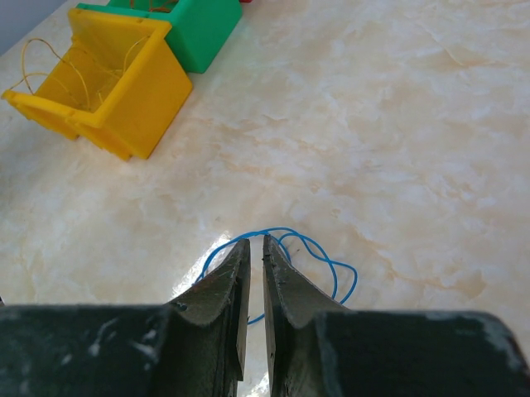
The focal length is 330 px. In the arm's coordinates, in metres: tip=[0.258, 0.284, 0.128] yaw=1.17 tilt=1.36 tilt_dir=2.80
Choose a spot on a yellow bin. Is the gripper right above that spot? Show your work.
Yellow bin: at (118, 87)
Spot straight below the gripper: (294, 295)
Gap right in the picture: about -0.132 m
Gap up in the picture: about 0.163 m
Picture right, in the arm's axes = (cos(yaw), sin(yaw)) = (cos(1.17), sin(1.17)) = (0.390, 0.921)
Picture up, in the arm's axes = (-sin(yaw), cos(yaw)) = (-0.921, 0.390)
Move = gap right * picture right + gap up * picture up = -0.132 * (0.390, 0.921) + 0.163 * (-0.921, 0.390) = (-0.202, -0.058) m
Target = tip + move = (0.258, 0.284) + (-0.202, -0.058) = (0.056, 0.226) m
Length of the move = sqrt((-0.202)^2 + (-0.058)^2) = 0.210 m
Lined up (within 0.02 m)? 0.210 >= 0.02, so no
